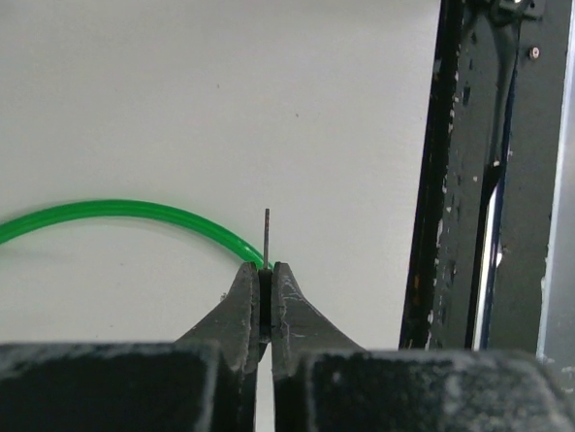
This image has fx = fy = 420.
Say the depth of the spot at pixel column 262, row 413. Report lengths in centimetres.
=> About 8.1 centimetres.
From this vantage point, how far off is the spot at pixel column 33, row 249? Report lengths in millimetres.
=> About 274 millimetres.
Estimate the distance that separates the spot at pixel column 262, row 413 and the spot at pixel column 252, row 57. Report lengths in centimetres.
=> About 28.6 centimetres.
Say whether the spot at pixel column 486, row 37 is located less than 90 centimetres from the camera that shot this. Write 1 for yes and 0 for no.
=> 1
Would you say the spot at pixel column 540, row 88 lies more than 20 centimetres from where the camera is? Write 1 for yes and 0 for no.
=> 1
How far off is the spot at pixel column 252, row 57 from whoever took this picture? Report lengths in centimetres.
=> About 31.7 centimetres.
